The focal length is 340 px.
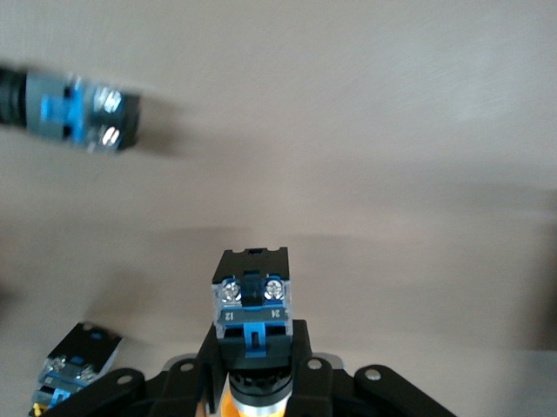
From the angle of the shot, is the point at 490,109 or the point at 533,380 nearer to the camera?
the point at 490,109

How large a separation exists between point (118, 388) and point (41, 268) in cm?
14.1

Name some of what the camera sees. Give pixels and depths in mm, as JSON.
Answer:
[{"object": "yellow-cap button", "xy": [252, 299], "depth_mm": 131}]

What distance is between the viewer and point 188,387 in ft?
0.34

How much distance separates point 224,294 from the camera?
0.432 feet

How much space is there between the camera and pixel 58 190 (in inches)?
7.51

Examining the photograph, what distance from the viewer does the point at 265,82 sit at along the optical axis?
17.8 centimetres

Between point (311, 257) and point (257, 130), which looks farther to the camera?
point (311, 257)

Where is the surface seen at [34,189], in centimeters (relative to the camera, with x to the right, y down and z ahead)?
(-14.0, -1.3, 19.0)

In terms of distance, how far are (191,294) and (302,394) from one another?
13.5 centimetres

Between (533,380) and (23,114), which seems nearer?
(23,114)

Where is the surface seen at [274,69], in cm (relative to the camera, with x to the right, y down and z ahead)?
(-0.3, -7.5, 17.6)

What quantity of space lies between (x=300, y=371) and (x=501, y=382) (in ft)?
0.71

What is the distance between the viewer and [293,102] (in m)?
0.18

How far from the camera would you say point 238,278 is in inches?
5.20

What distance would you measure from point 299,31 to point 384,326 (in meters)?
0.19

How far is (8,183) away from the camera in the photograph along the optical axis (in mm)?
188

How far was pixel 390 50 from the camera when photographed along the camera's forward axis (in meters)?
0.18
